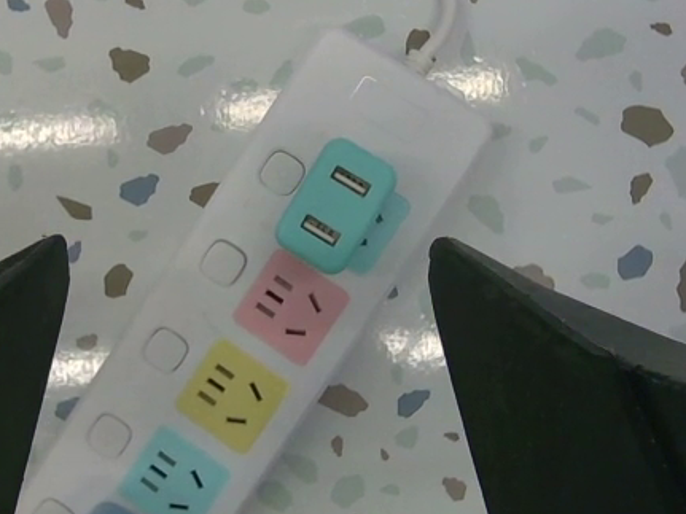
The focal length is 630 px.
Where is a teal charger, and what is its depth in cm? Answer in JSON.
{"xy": [338, 204], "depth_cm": 19.7}
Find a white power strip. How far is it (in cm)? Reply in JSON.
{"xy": [245, 328], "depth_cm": 24.3}
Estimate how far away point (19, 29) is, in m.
0.288
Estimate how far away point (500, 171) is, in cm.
26.4
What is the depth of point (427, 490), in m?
0.263
